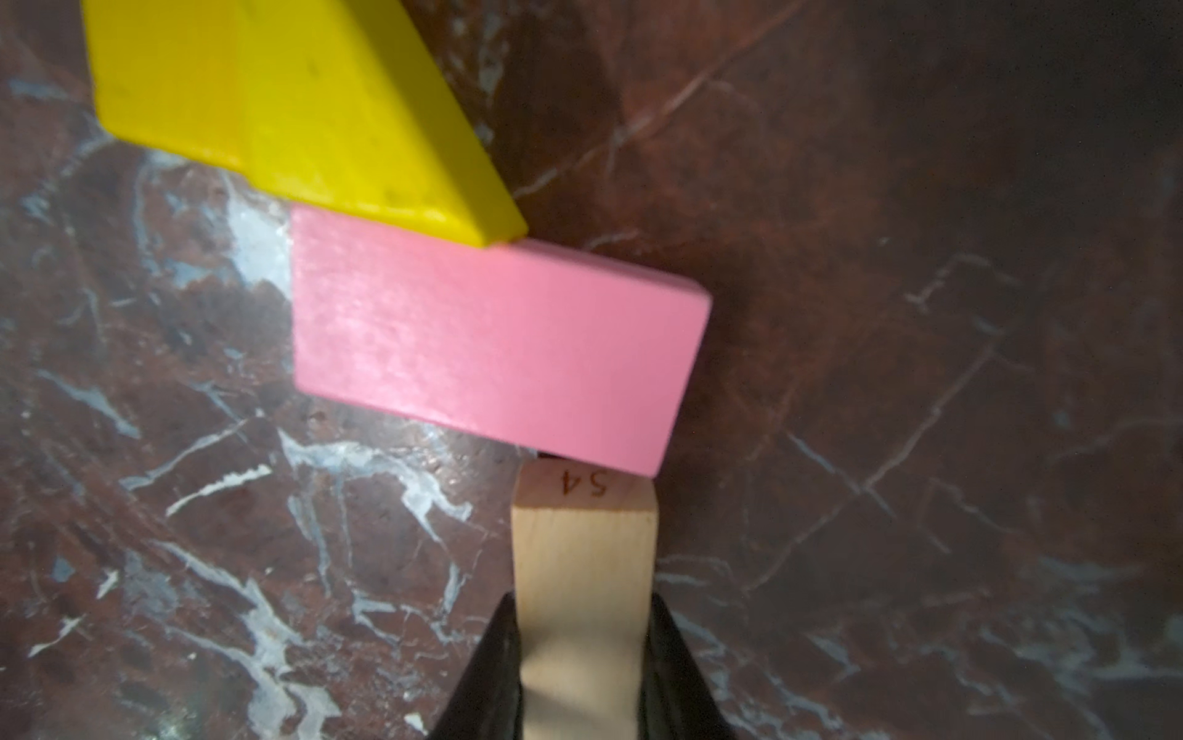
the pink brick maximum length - 2.4 inches
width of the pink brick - 1.1 inches
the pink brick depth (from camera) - 2.5 inches
